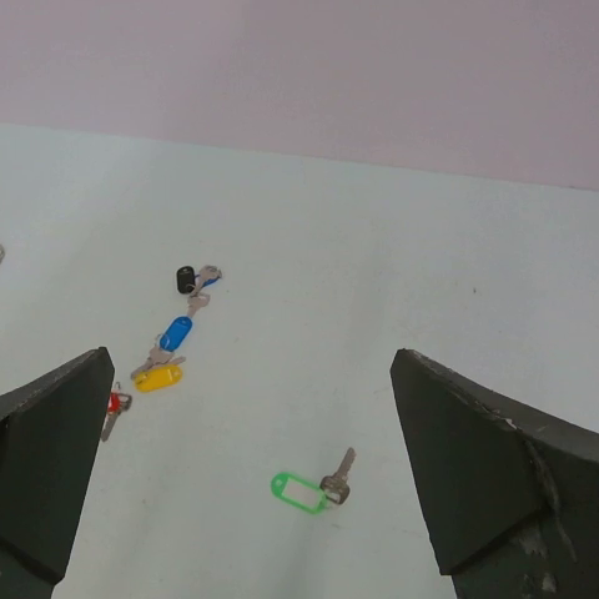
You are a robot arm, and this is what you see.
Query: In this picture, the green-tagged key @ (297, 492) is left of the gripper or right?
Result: right
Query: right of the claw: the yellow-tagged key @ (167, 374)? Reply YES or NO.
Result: NO.
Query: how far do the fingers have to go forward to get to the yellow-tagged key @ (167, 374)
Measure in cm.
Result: 17.4
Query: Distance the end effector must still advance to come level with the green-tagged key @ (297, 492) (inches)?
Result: 2.1
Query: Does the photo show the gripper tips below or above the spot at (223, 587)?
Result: Above.
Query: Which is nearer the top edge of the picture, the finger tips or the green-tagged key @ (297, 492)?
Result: The finger tips.
